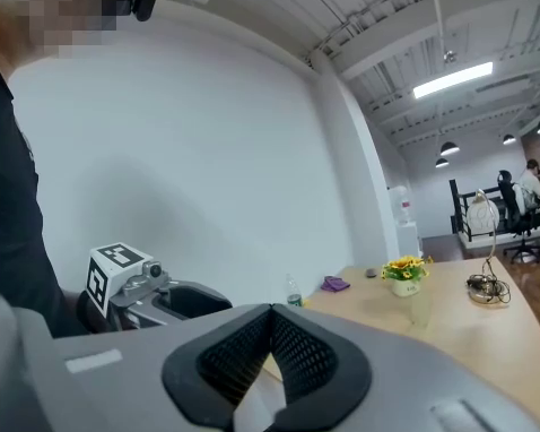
point (288, 69) farther than point (226, 122) by = 0.55 m
front-most of point (297, 121), point (131, 305) = Point (131, 305)
point (135, 258) distance from viewpoint = 0.20 m
depth reading for point (423, 179) = 4.11 m
point (371, 208) depth estimate = 1.34 m
point (288, 69) distance from point (131, 305) = 1.95 m
